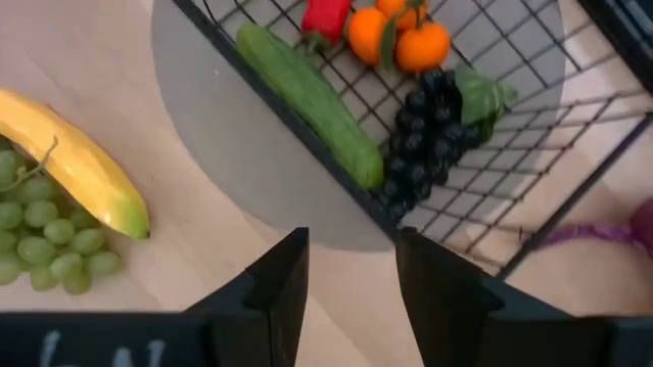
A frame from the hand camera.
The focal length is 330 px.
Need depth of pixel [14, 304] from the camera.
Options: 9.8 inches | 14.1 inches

9.8 inches

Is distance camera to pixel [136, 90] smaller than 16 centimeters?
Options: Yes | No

No

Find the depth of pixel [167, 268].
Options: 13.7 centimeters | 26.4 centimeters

26.4 centimeters

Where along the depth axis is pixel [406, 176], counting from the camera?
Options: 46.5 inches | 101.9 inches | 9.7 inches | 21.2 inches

9.7 inches

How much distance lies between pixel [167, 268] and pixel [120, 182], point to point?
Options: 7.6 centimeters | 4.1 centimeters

7.6 centimeters

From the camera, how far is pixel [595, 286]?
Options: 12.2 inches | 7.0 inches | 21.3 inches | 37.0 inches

12.2 inches

